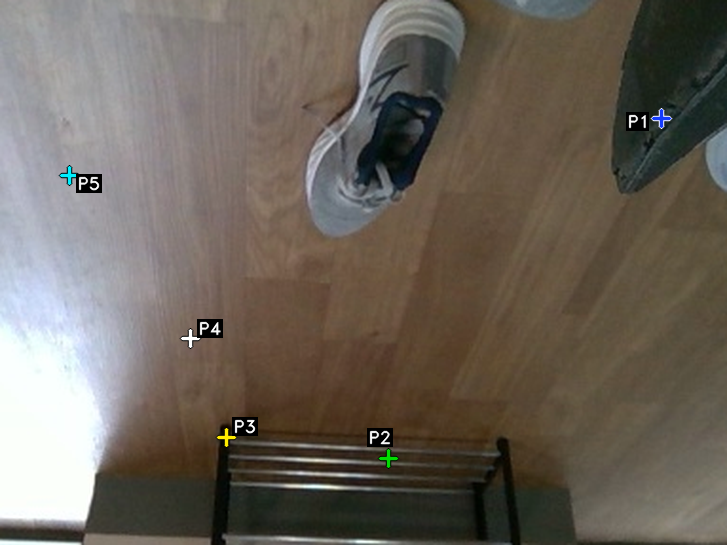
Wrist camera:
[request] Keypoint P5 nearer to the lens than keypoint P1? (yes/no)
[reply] no
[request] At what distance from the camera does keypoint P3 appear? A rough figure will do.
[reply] about 129 cm
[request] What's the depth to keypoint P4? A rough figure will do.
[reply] about 107 cm
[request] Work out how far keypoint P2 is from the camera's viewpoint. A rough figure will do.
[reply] about 139 cm
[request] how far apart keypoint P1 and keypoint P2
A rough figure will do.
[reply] about 136 cm
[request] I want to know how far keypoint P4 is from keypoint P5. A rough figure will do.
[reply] about 33 cm
